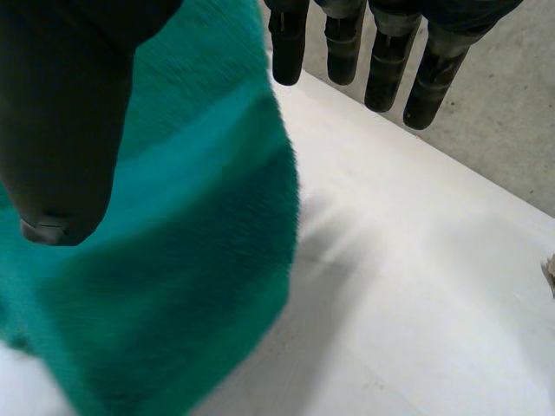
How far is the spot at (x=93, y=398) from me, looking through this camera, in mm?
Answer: 115 mm
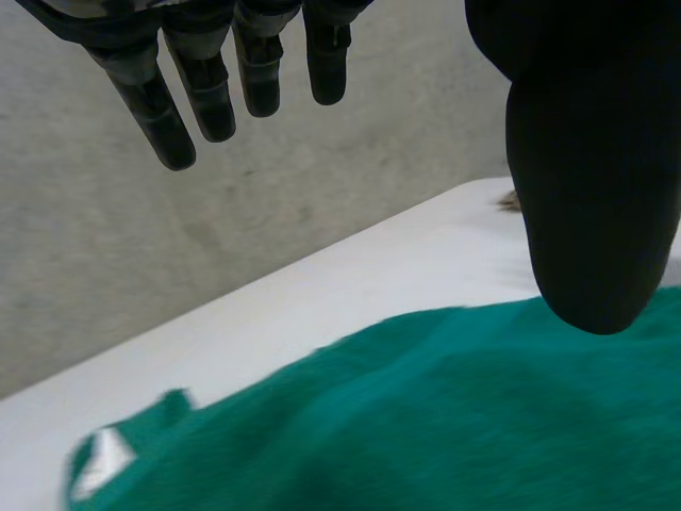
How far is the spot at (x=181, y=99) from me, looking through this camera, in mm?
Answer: 598 mm
